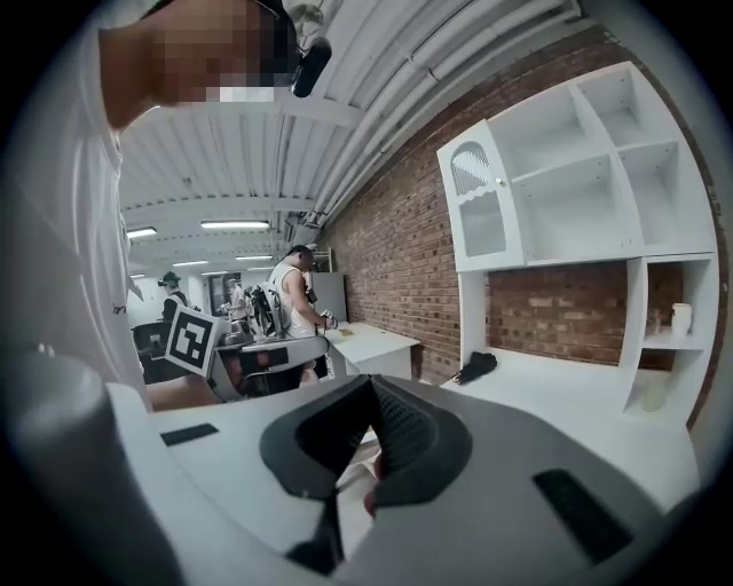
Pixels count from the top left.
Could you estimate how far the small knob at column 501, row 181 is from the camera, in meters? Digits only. 0.502
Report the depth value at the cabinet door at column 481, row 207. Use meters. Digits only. 0.608
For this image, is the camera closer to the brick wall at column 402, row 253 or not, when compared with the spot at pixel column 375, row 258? yes
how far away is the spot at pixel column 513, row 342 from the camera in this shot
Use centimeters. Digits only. 77.9
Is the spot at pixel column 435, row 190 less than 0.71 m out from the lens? no
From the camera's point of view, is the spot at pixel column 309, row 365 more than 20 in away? no
